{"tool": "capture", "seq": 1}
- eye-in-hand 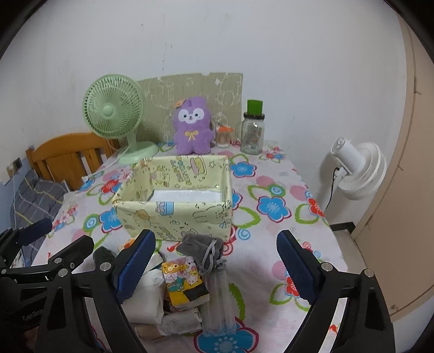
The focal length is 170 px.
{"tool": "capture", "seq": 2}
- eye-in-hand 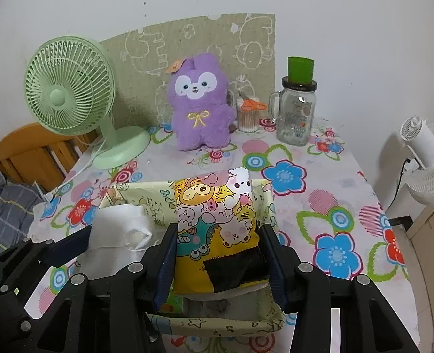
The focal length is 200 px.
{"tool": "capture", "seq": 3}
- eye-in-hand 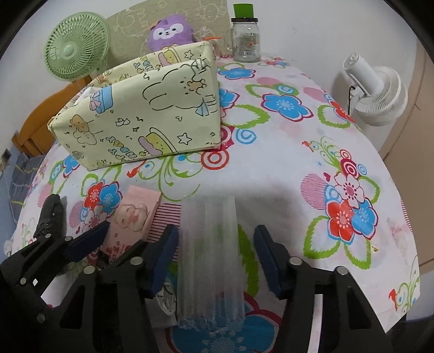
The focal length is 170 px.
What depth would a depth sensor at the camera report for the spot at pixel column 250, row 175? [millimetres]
It's 156 millimetres away.
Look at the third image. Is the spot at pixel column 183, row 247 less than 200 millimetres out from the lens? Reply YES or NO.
YES
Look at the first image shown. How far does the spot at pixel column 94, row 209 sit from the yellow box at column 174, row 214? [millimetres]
Looks like 286 millimetres.
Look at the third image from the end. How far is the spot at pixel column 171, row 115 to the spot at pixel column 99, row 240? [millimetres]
Around 532 millimetres, point to point.
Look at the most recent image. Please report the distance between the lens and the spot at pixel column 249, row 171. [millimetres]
Somewhere near 158 millimetres.
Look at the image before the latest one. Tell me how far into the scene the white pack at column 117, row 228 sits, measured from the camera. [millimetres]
Approximately 116 millimetres.
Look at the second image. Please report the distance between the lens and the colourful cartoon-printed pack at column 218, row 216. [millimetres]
Somewhere near 111 millimetres.
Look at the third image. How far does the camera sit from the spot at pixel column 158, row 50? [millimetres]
Approximately 330 millimetres.
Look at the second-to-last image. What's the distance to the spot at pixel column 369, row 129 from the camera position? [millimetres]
Maybe 507 millimetres.
